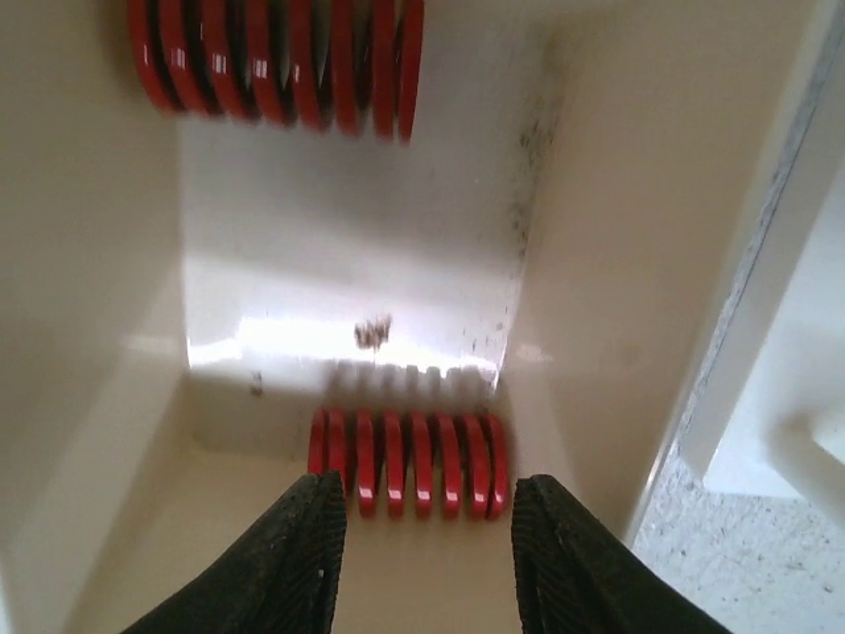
[request] In which direction and by how much should the end effector translate sideways to align with the large red spring at pixel (288, 62) (cm)?
[reply] 2.7 centimeters left.
[request] In the approach direction, what's the distance between the fingertips and the small red spring at pixel (362, 445) (cm)?
[reply] 3.4 centimeters.
[request] L/R offset to the small red spring at pixel (362, 445) from the tips (cm)?
[reply] 1.9 centimeters left.
[request] Approach-axis distance from fingertips to the large red spring at pixel (288, 62), please. In cm, please.
[reply] 3.3 centimeters.
